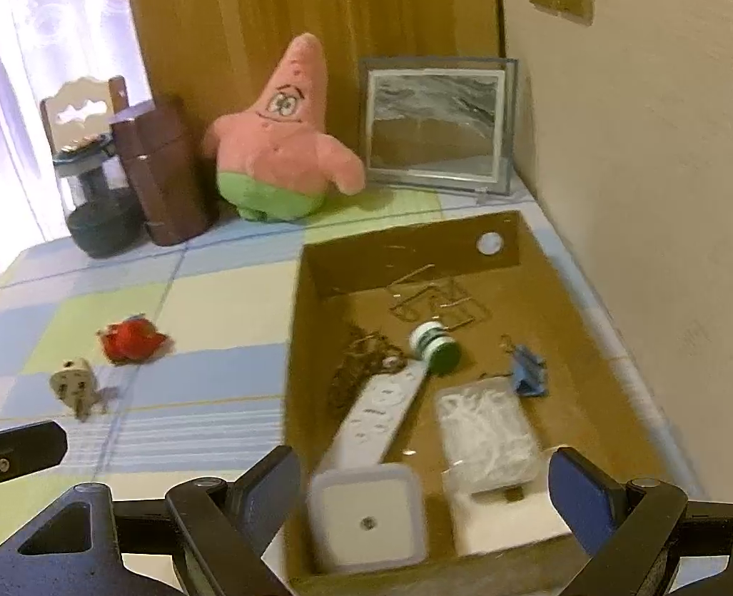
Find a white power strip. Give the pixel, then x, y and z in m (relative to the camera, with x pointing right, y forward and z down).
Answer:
(377, 413), at (0.007, 0.386, 0.085)

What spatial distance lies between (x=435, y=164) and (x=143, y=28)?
45.8 centimetres

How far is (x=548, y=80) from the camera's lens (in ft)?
1.743

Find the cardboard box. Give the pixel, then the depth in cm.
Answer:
(559, 325), 41.3 cm

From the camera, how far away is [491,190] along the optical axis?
64.8 cm

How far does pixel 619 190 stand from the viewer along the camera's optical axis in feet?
1.317

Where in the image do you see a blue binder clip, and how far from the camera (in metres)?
(530, 374), 0.395 metres

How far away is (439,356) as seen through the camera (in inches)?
16.50

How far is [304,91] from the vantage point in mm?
646

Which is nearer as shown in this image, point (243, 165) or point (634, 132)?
point (634, 132)

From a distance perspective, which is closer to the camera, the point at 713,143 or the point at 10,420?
the point at 713,143

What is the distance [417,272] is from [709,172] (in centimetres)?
30.9

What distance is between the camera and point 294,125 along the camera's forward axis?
2.099 feet

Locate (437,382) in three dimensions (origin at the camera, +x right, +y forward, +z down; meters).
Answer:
(0.056, 0.423, 0.068)

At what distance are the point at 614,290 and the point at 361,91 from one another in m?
0.439

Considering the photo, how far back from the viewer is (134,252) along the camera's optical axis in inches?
28.39

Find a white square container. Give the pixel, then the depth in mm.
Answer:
(366, 524), 288 mm

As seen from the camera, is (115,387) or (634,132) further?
(115,387)

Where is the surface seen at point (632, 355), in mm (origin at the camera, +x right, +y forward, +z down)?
(224, 410, 47)

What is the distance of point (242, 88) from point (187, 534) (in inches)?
28.48

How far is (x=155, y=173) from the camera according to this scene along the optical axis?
2.172ft
